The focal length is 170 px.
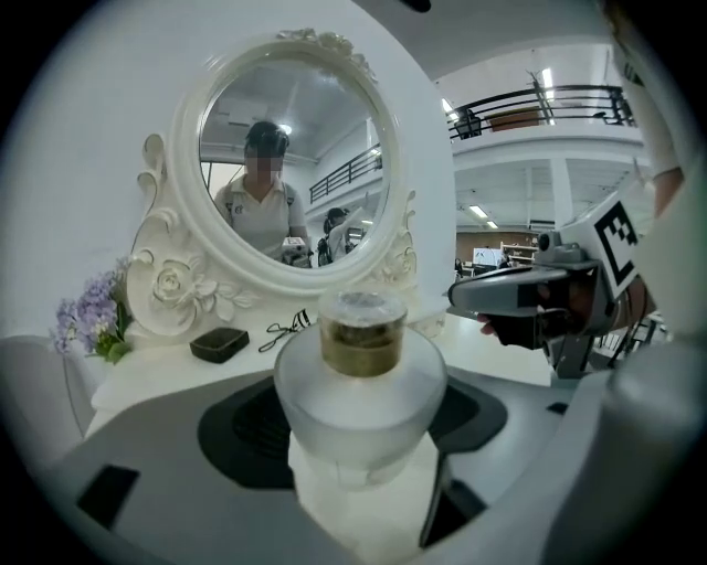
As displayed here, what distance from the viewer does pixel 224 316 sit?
0.22 metres

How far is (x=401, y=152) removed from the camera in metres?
0.39

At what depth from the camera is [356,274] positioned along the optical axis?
0.36 meters

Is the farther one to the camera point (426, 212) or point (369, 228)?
point (426, 212)

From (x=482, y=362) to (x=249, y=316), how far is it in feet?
1.53

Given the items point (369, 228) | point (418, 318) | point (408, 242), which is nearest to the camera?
point (418, 318)

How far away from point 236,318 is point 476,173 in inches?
129.50

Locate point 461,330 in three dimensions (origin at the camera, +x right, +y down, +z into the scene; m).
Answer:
(0.323, 0.142, 0.443)

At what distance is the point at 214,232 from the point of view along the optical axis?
0.624 feet

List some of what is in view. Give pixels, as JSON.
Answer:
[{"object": "small container", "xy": [359, 380]}, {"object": "oval mirror", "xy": [293, 153]}]

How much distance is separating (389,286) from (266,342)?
12.80 inches

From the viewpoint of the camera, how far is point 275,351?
205mm

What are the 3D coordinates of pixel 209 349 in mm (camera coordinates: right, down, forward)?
(-178, 81, 160)

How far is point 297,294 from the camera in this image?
0.29 m

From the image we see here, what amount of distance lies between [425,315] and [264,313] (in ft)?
1.11

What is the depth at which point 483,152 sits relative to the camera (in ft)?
5.41

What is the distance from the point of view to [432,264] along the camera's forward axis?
61.7 cm

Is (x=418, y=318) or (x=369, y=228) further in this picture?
(x=369, y=228)
